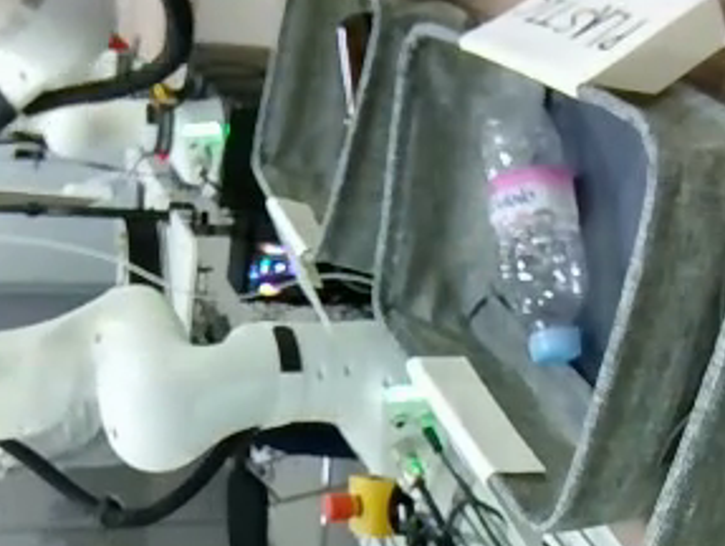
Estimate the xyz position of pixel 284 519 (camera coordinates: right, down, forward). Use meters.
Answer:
(-0.253, 0.803, 2.917)

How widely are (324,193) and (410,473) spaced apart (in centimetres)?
35.8

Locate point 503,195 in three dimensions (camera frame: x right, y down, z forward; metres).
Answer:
(0.091, -0.051, 0.589)

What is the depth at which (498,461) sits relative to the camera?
51.6 centimetres

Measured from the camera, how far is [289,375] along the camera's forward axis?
950 mm

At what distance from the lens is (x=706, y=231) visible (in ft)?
1.290

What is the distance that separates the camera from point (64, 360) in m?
0.843

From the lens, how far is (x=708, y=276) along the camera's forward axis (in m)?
0.404

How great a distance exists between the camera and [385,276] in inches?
26.63

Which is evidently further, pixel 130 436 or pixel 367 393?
pixel 367 393

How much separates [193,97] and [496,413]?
1.602 metres

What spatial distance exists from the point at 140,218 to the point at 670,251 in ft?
6.426

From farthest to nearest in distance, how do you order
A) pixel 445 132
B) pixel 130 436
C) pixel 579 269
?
pixel 130 436, pixel 445 132, pixel 579 269

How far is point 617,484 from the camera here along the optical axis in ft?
1.436

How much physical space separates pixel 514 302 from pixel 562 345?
0.186 ft

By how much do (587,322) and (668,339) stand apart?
6.44 inches

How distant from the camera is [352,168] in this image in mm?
696

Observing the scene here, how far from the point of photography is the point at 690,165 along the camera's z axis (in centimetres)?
38.1

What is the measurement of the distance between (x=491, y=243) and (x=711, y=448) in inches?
13.04

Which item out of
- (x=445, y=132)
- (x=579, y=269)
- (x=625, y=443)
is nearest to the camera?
(x=625, y=443)

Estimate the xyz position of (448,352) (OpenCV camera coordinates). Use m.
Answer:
(0.060, 0.054, 0.632)

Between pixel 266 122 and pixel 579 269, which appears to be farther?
pixel 266 122
